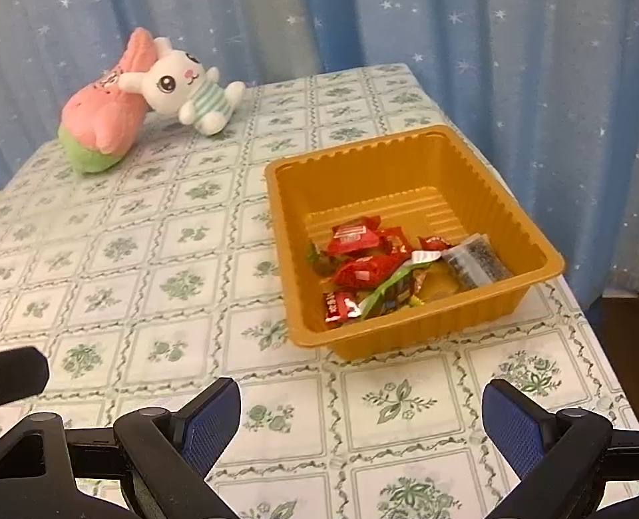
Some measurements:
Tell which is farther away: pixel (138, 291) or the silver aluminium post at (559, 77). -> no silver aluminium post in view
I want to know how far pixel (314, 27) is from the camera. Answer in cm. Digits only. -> 89.8
